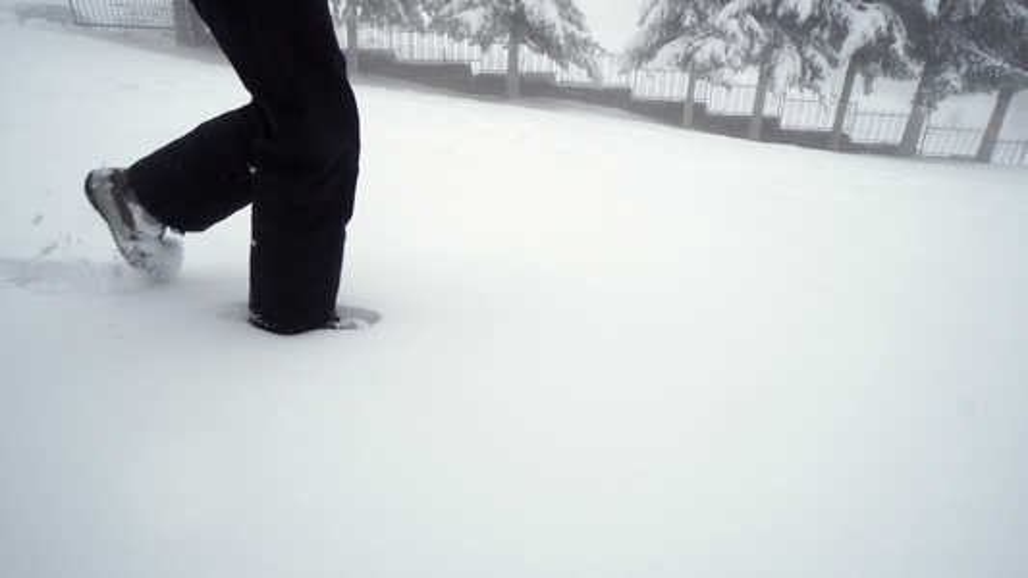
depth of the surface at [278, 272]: 120.3 cm
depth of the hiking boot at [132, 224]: 127.6 cm
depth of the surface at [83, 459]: 103.9 cm
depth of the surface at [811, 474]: 111.0 cm
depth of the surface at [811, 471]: 111.3 cm
